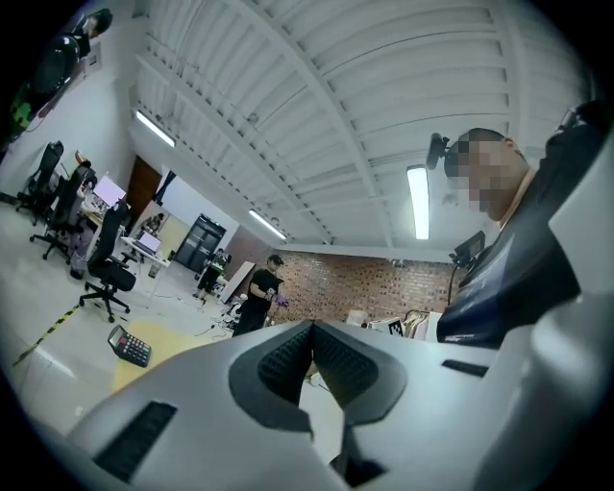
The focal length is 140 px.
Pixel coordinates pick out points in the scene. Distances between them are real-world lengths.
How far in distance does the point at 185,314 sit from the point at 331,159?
11.484 ft

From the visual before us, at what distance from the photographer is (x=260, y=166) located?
2.17 meters

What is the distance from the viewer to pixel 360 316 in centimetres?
219.3

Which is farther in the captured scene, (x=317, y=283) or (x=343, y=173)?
(x=317, y=283)

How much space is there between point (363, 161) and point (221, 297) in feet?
17.66

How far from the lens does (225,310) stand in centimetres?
351.2

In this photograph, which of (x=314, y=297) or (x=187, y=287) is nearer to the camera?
(x=314, y=297)

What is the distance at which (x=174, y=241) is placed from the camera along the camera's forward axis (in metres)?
4.25

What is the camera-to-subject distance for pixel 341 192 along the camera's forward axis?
2.24 meters

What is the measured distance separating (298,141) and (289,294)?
3.17 m

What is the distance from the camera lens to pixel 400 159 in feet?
4.50

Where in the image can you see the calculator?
(129,345)

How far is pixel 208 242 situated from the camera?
272.23 inches

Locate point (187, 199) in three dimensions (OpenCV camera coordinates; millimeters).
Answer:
(-5634, -2192, 5620)

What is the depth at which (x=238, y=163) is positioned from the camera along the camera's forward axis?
8.063 feet

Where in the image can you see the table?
[182,339]

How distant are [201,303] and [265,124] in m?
4.00

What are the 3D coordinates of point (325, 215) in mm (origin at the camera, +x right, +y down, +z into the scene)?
(375, -615, 2947)

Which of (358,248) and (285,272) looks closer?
(358,248)
